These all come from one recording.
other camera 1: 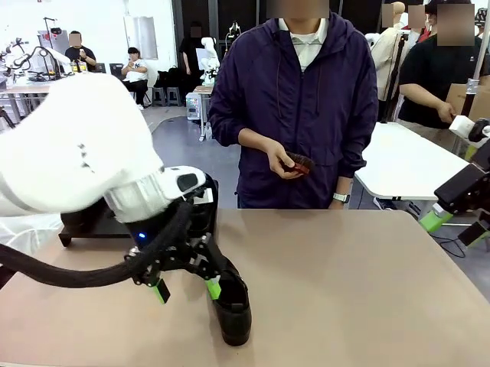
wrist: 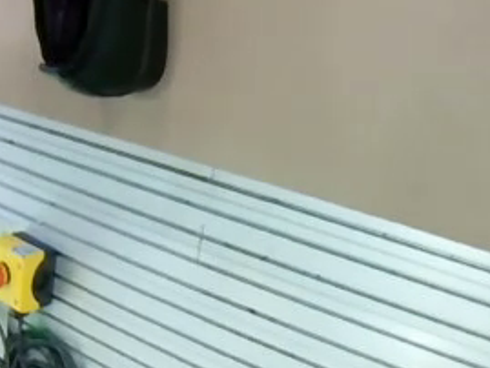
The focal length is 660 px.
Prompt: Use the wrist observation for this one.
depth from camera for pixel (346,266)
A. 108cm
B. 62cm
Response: B

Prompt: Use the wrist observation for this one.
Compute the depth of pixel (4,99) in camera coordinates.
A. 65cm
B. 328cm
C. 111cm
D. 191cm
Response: A

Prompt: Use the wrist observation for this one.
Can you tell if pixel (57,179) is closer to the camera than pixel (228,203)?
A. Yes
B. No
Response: B

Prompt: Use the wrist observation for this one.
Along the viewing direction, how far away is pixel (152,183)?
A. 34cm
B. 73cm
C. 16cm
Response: B

